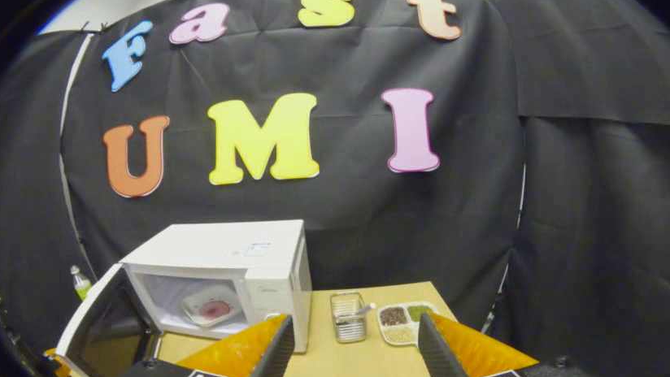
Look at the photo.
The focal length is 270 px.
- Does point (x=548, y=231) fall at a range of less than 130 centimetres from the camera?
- Yes
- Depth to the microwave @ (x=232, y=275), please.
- 43.4 centimetres
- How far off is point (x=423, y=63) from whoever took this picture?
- 77.2 centimetres
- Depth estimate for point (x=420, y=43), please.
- 75.9 centimetres
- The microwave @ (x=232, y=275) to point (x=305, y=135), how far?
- 54.1 centimetres
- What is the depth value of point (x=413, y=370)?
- 38.6 centimetres
